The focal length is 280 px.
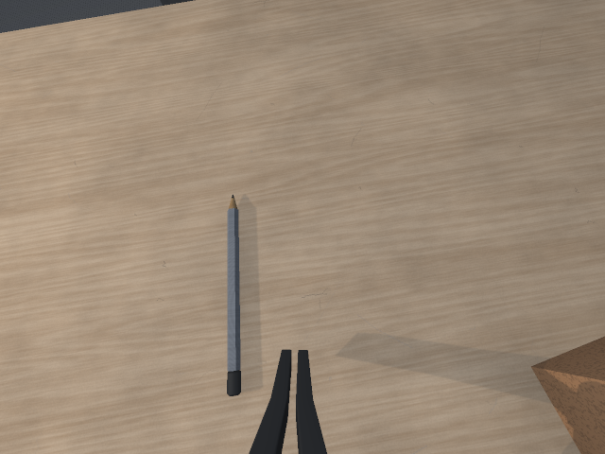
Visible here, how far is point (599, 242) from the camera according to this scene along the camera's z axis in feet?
0.574

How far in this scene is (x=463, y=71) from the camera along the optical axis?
227 millimetres

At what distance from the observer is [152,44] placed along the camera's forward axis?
0.840ft

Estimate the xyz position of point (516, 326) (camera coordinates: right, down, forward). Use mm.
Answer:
(125, 58, 161)

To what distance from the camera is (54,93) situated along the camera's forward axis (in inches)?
9.51

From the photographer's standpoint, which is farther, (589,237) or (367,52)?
(367,52)

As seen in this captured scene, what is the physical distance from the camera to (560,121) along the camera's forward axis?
20.6 cm

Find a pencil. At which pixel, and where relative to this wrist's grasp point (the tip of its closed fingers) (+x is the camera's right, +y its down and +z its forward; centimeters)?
[233,303], offset (-3.7, -2.4, 2.2)

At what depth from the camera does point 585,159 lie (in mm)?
195

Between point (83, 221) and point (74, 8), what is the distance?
87.47 inches

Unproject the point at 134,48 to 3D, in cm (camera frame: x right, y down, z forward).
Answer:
(-15.6, -16.5, 25.5)

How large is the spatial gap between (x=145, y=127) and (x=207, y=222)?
0.342ft

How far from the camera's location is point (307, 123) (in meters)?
0.217

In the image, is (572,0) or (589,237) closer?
(589,237)

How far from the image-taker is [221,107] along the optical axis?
0.745 feet

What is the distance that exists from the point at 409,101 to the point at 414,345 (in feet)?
0.592

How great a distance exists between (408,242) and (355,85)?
5.43 inches

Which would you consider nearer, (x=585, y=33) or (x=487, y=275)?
(x=487, y=275)
